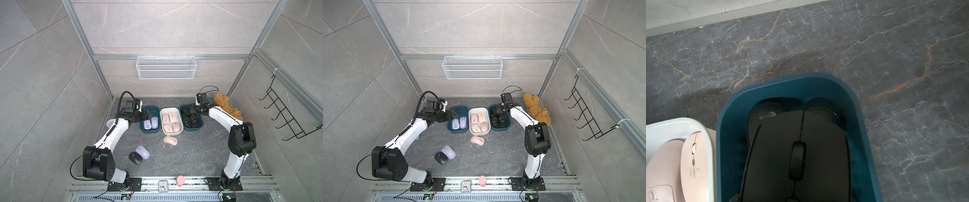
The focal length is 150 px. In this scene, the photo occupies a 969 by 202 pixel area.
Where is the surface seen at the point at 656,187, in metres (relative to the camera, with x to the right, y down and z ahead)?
(-0.209, 0.111, 0.185)

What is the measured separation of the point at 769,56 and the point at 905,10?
0.221m

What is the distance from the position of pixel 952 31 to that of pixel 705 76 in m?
0.391

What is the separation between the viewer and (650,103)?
262 mm

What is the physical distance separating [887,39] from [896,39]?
13mm

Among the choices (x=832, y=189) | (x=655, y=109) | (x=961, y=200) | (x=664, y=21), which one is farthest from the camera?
(x=664, y=21)

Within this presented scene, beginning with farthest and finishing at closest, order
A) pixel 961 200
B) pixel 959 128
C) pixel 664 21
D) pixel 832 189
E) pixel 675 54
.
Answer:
pixel 664 21
pixel 675 54
pixel 959 128
pixel 961 200
pixel 832 189

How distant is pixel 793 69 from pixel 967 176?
25.9 cm

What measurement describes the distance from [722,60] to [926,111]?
0.326m

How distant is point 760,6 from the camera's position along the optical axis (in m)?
0.299

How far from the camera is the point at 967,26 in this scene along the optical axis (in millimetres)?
246

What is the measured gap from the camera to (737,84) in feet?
0.838

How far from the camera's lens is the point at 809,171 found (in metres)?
0.072

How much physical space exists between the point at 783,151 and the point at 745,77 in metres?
0.214

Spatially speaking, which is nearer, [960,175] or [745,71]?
[960,175]

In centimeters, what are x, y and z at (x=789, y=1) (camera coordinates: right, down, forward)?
(-3.5, -16.9, 29.4)

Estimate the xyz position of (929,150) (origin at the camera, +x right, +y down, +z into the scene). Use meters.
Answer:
(0.154, 0.060, 0.207)

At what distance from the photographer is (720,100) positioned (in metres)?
0.251

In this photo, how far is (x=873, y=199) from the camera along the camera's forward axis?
0.143 meters

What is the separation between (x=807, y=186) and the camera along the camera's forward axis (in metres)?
0.069

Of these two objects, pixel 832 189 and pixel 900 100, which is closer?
pixel 832 189

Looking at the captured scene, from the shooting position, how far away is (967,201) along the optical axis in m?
0.190

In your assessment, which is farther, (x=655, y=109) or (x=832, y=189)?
(x=655, y=109)
